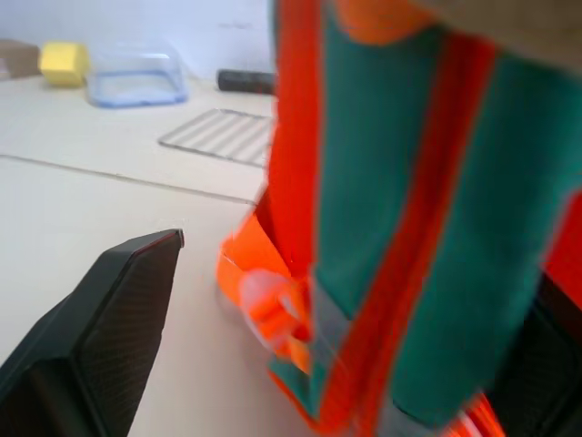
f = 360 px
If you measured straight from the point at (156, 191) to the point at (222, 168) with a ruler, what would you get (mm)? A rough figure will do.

About 69 mm

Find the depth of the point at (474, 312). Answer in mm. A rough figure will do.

About 61 mm

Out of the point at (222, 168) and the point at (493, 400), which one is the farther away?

The point at (222, 168)

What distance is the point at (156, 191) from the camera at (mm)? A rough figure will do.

About 320 mm

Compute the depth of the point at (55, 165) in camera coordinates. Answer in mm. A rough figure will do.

About 354 mm

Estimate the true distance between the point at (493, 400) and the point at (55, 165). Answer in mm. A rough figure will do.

About 403 mm

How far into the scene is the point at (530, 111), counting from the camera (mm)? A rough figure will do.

About 49 mm

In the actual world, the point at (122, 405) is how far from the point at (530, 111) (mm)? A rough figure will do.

About 83 mm

